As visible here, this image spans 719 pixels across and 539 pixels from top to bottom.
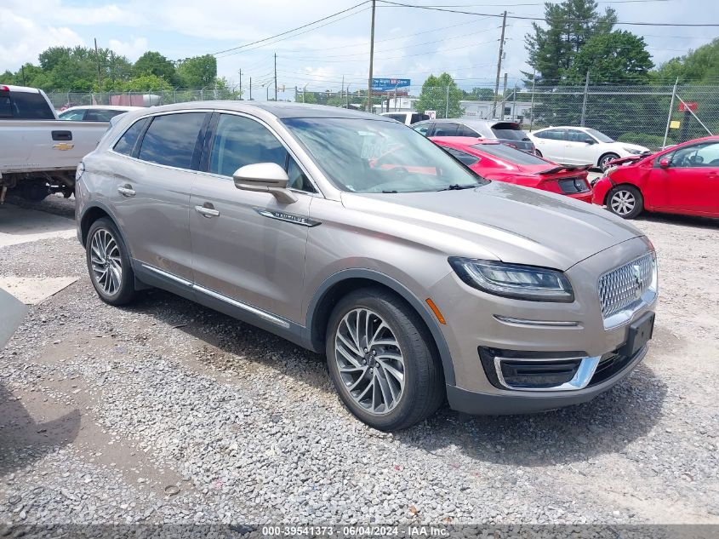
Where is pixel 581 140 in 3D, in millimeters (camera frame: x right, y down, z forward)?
(7149, -4136, 19094)

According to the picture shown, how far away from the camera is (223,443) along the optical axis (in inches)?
126

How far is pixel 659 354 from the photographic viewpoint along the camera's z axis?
4.44m

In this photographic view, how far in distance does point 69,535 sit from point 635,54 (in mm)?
58094

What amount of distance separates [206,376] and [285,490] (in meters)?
1.37

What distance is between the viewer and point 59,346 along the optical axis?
14.5ft

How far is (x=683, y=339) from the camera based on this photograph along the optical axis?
4742 mm

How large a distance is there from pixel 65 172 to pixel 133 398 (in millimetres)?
6472

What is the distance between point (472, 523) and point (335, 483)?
672 millimetres

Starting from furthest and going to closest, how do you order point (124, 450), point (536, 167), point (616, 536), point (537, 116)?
point (537, 116) > point (536, 167) > point (124, 450) > point (616, 536)

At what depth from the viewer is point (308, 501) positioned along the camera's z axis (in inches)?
108

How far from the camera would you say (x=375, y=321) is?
3.25m

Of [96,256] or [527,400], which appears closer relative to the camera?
[527,400]

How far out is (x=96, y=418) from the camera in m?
3.45

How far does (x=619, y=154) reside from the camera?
18.1 m

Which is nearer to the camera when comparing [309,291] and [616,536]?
[616,536]

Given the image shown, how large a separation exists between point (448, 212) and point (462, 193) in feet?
2.02

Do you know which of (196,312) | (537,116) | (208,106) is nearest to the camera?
(208,106)

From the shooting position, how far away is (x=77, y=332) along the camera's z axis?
4711 millimetres

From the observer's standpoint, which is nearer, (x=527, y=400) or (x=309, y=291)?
(x=527, y=400)

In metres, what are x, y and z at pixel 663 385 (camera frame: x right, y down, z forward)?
(2.01, 0.77, 3.93)

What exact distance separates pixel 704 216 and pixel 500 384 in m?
8.42

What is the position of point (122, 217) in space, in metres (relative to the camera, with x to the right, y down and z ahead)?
(-1.93, -0.42, 4.84)
